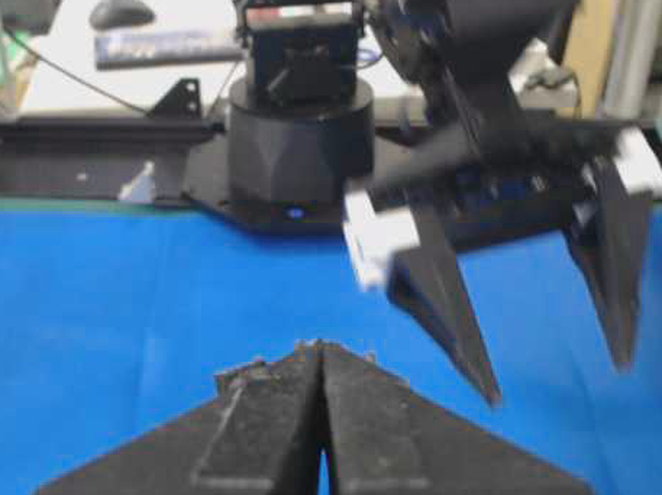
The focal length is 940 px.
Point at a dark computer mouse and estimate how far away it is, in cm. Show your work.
Pixel: (120, 9)
Edges: (89, 15), (150, 7)
Apparent size = sqrt((150 - 89)^2 + (15 - 7)^2) = 62 px
Actual size: about 8.6 cm
Depth = focal length * actual size / apparent size = 940 * 8.6 / 62 = 130.4 cm
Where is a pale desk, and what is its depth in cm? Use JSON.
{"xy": [199, 7], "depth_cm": 140.2}
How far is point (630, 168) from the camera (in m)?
0.394
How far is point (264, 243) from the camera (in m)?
0.750
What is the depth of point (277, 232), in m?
0.751
